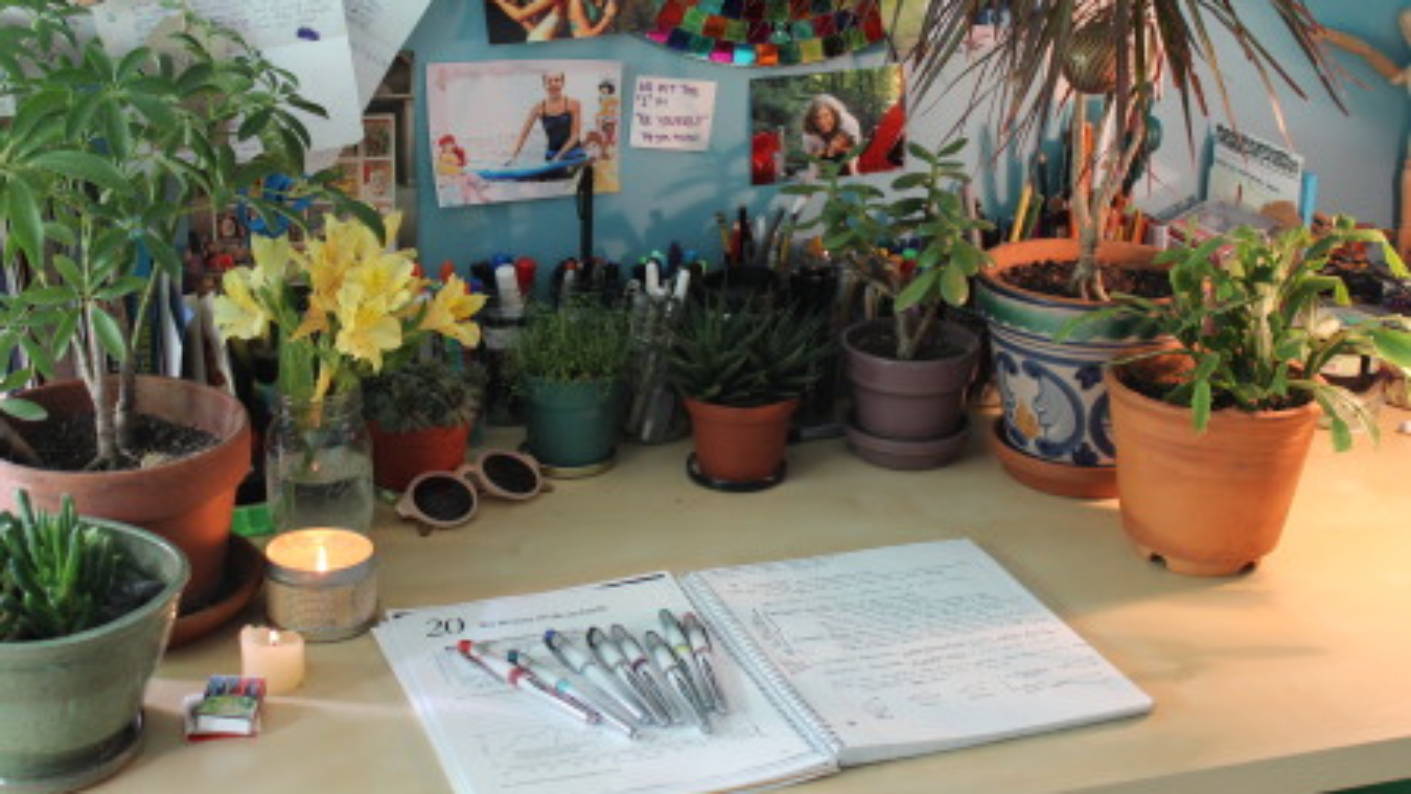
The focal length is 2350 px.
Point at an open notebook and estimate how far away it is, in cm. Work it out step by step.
Position in the image: (772, 679)
Edge pixels: (421, 717), (1099, 654)
Apparent size = sqrt((1099 - 421)^2 + (717 - 654)^2) = 681 px
True size: about 43.7 cm
Distance from the camera = focal length * true size / apparent size = 2350 * 43.7 / 681 = 150.8 cm
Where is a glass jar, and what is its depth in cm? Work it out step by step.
Position in the image: (318, 466)
Edge pixels: (318, 403), (321, 525)
Apparent size = sqrt((321 - 318)^2 + (525 - 403)^2) = 122 px
True size: about 8.7 cm
Distance from the camera = focal length * true size / apparent size = 2350 * 8.7 / 122 = 167.6 cm
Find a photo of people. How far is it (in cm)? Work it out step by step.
Position in the image: (522, 127)
Edge pixels: (434, 139), (619, 114)
Apparent size = sqrt((619 - 434)^2 + (139 - 114)^2) = 187 px
True size: about 15.1 cm
Distance from the camera = focal length * true size / apparent size = 2350 * 15.1 / 187 = 189.8 cm
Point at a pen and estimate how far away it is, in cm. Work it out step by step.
Position in the image: (525, 682)
Edge pixels: (456, 648), (597, 723)
Apparent size = sqrt((597 - 456)^2 + (723 - 648)^2) = 160 px
True size: about 10.2 cm
Distance from the camera = focal length * true size / apparent size = 2350 * 10.2 / 160 = 149.8 cm
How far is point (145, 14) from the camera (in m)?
1.748
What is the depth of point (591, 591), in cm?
161.6
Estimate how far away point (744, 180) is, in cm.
197.6
